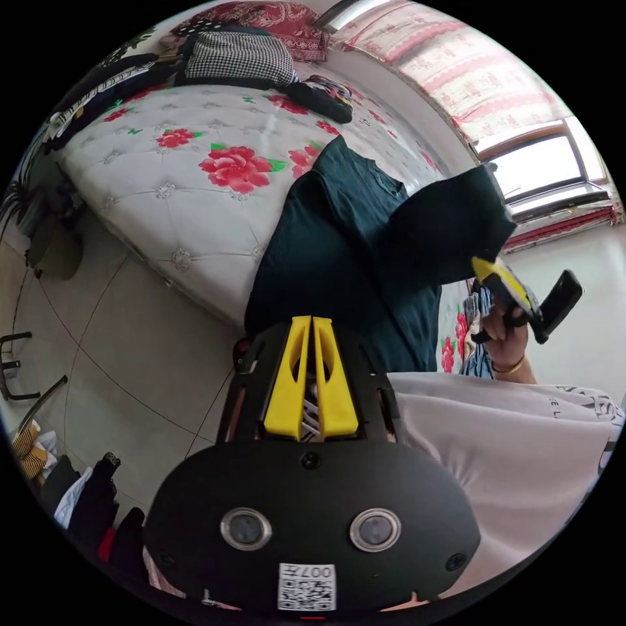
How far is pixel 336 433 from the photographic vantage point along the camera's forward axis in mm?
60

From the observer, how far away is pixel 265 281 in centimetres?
22.4

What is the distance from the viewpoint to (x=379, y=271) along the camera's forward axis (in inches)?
12.67

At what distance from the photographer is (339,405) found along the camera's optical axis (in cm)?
6.8

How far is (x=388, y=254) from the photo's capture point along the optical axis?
13.43 inches

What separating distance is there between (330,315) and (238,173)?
0.899ft

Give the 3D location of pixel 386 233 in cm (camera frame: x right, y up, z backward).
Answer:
(15.5, 18.0, -35.5)

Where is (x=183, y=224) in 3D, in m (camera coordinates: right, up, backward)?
(-0.170, 0.120, -0.184)

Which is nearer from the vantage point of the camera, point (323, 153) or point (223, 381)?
point (323, 153)

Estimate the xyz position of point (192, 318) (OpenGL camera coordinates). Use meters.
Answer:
(-0.613, -0.005, -0.799)

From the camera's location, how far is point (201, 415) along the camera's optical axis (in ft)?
2.467

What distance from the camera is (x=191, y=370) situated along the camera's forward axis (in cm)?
76.6

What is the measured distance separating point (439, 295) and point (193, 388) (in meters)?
1.094

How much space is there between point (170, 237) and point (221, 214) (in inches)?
2.93

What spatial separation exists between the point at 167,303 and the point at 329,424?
1.008m

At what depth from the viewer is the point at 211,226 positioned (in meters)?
0.201

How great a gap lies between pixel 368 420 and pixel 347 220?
0.313m

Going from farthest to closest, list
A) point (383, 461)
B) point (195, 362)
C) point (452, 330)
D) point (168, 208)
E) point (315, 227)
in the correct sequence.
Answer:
1. point (195, 362)
2. point (452, 330)
3. point (315, 227)
4. point (168, 208)
5. point (383, 461)

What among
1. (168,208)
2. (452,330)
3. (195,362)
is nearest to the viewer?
(168,208)

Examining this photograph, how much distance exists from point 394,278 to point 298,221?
8.41 inches

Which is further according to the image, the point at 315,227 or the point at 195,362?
the point at 195,362

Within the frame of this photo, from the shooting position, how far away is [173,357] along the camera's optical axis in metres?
0.728

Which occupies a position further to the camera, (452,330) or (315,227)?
(452,330)
